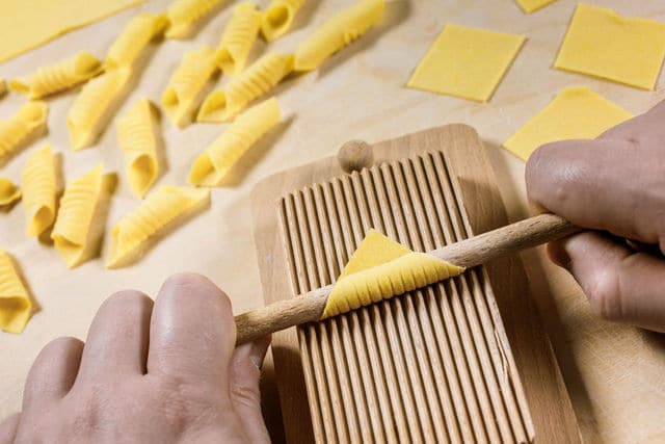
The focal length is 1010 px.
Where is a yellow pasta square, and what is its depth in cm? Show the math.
Position in the image: (567, 121)
Endpoints: (503, 145), (617, 105)
Apparent size = √((617 - 503)² + (145 - 105)²) = 121 px
Real size ≈ 5.0 cm
Distance = focal length · real size / apparent size = 1010 · 5.0 / 121 = 41.7 cm
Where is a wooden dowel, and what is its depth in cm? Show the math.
Position in the image: (450, 255)
Endpoints: (238, 330), (565, 220)
Apparent size = √((565 - 238)² + (330 - 220)²) = 345 px
Real size ≈ 11.6 cm
Distance = focal length · real size / apparent size = 1010 · 11.6 / 345 = 34.0 cm
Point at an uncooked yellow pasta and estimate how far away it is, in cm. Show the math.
Position in the image: (383, 273)
Endpoints: (328, 296), (461, 267)
Apparent size = √((461 - 328)² + (296 - 267)²) = 136 px
Real size ≈ 4.6 cm
Distance = focal length · real size / apparent size = 1010 · 4.6 / 136 = 34.2 cm
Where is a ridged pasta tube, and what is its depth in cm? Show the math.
Position in the image: (152, 219)
Endpoints: (106, 262), (201, 188)
Apparent size = √((201 - 106)² + (262 - 188)²) = 120 px
Real size ≈ 5.0 cm
Distance = focal length · real size / apparent size = 1010 · 5.0 / 120 = 42.1 cm
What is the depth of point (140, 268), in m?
0.424
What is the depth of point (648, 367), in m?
0.355
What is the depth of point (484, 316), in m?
0.334
